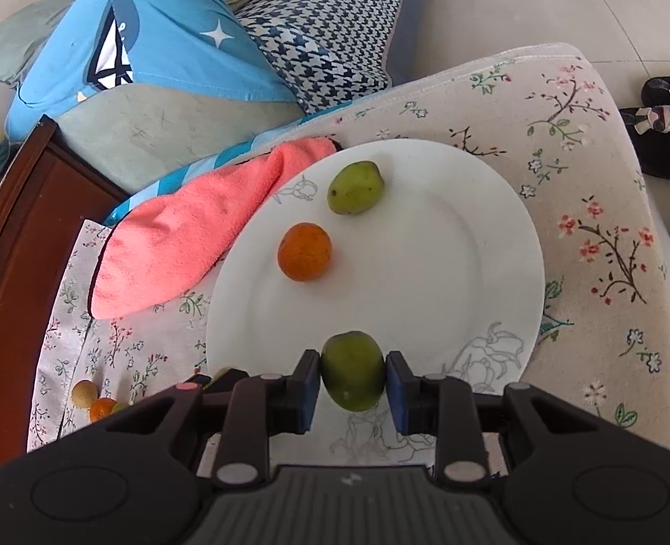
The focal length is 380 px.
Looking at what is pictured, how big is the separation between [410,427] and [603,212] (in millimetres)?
154

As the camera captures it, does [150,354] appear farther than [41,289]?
No

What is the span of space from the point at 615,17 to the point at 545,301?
0.90 m

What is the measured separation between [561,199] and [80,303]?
49.2 cm

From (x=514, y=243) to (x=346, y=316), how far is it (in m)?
0.10

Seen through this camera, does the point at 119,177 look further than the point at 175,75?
Yes

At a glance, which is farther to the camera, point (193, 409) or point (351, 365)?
point (351, 365)

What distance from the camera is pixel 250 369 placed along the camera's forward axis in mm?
222

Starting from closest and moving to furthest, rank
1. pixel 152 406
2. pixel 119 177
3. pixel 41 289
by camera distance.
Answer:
pixel 152 406 < pixel 41 289 < pixel 119 177

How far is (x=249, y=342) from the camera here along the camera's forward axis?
0.765ft

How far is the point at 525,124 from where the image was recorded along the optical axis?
20.8 centimetres

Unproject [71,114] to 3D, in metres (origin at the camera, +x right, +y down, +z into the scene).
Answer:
(-0.330, -0.195, 0.370)

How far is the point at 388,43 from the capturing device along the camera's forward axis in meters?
0.61

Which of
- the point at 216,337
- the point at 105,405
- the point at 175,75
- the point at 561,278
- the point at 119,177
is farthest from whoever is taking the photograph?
the point at 119,177

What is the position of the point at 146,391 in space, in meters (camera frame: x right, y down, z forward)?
(-0.154, 0.096, 0.277)

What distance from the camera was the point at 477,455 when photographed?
6.1 centimetres

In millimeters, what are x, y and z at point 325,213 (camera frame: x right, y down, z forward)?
(-6, -38, 248)

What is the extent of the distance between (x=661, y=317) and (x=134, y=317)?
0.40m

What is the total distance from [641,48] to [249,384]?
913 millimetres

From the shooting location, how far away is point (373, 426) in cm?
17.1

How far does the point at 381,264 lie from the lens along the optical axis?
0.21 meters

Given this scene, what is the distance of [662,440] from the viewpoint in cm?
10.9

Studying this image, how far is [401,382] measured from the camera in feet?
0.34
